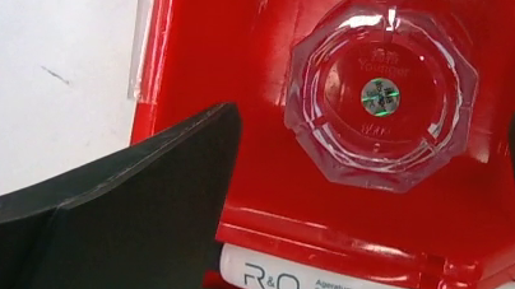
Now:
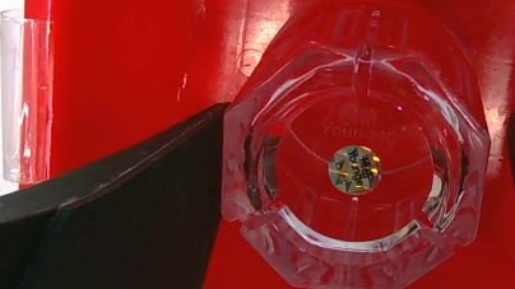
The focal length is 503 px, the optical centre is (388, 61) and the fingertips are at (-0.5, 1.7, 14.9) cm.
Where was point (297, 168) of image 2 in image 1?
[339, 94]
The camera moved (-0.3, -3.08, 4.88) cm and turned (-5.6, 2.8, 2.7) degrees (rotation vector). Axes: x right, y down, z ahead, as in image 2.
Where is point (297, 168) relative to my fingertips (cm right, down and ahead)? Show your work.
Match in image 1: (339, 94)
Lens distortion: small
Without the rotation = (339, 94) rotated by (5.6, -2.8, -2.7) degrees = (315, 48)
Parallax in y = 48 - 168 = -120 px
Pixels from centre = 48 - 61 = -13 px
Depth = (focal length * move down - pixels from centre * move ahead) / parallax = (503 * (-3.08) - (-13) * 4.88) / (-120) = (-1549.24 - (-63.44)) / (-120) = -1485.8 / (-120) = 12.4 cm
Right of the camera = (x - centre x) * depth / focal length = (297 - 388) * 12.4 / 503 = -2.2 cm
Down from the camera = (y - centre y) * depth / focal length = (168 - 61) * 12.4 / 503 = 2.6 cm
From the fingertips = (right, down, depth) - fingertips = (-2.2, 2.6, 12.4) - (-0.5, 1.7, 14.9) = (-1.7, 0.9, -2.5) cm
Would closing now pinch that exact spot? maybe
